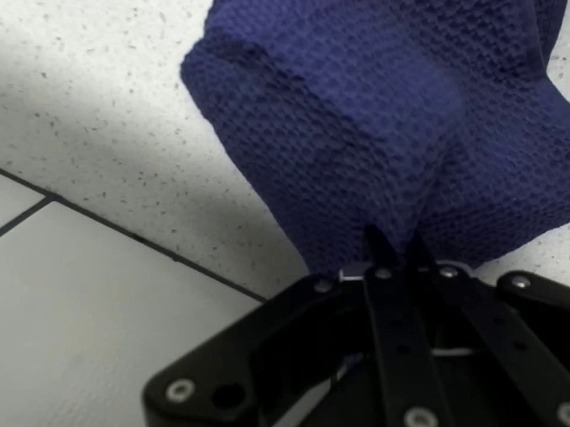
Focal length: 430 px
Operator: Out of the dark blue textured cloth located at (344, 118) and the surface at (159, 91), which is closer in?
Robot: The dark blue textured cloth located at (344, 118) is in front.
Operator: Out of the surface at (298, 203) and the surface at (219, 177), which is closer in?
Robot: The surface at (298, 203) is in front.
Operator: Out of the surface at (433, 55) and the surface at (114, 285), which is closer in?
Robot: The surface at (433, 55) is in front.
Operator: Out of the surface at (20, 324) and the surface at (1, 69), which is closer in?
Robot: The surface at (20, 324) is in front.
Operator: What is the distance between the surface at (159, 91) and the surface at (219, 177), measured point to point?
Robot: It comes to 2.2 inches.
